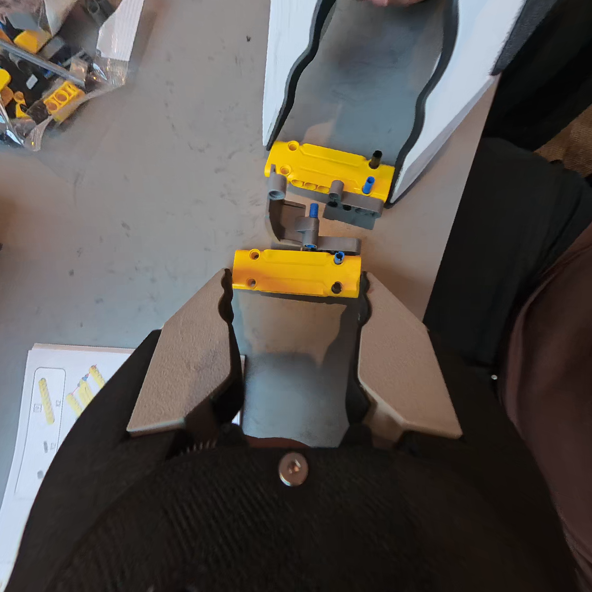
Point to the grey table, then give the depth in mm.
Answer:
(144, 208), 155 mm

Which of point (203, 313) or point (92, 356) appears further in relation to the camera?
point (92, 356)

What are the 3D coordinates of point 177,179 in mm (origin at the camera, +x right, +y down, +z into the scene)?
(-75, -73, 156)

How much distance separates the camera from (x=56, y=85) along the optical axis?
0.499 feet

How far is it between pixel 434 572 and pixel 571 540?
306mm

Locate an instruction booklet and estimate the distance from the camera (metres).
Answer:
[48, 400], 0.145 metres

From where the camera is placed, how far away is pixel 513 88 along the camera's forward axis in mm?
513

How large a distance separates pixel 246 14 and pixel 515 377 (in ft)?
1.146

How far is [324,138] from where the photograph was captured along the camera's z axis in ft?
0.520

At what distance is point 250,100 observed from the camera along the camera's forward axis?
0.160 metres

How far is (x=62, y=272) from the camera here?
0.152 metres

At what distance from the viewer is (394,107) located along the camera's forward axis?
0.160m

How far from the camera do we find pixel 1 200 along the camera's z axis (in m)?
0.154

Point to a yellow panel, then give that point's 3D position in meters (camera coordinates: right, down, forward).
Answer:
[288, 272], at (-0.004, -0.013, 0.140)

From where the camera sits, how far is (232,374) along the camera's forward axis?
74mm

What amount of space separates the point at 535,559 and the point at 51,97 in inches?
10.48

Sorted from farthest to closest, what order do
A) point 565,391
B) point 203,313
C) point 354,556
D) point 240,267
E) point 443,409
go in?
point 565,391
point 240,267
point 203,313
point 443,409
point 354,556

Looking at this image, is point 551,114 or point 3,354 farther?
point 551,114

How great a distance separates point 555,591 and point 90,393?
19.4cm

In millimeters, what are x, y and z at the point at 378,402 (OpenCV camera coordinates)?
(22, 29, 67)
